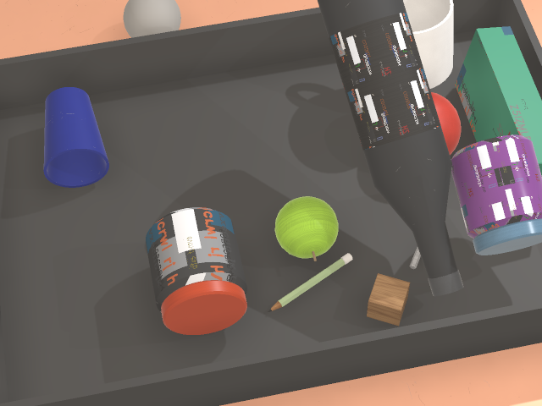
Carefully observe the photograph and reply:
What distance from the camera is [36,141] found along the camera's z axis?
1248mm

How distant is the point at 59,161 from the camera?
3.992ft

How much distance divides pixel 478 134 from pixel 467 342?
255 mm

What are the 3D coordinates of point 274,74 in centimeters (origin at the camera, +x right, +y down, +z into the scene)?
(0.4, -14.4, 129.4)

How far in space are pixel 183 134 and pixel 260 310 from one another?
23.2cm

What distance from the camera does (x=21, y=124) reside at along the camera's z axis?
1261 mm

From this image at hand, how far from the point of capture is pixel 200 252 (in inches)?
42.01

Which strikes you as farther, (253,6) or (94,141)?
(253,6)

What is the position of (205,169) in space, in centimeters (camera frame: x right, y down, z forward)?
(-6.9, -3.5, 122.4)

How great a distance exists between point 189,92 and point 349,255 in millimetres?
274

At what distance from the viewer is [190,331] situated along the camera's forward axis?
1100mm

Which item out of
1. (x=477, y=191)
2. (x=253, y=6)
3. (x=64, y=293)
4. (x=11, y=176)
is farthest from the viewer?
(x=253, y=6)

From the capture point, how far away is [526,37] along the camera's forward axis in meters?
1.232

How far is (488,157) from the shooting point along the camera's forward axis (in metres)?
1.058

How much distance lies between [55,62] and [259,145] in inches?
9.18

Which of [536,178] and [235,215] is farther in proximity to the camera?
[235,215]

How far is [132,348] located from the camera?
1110 millimetres
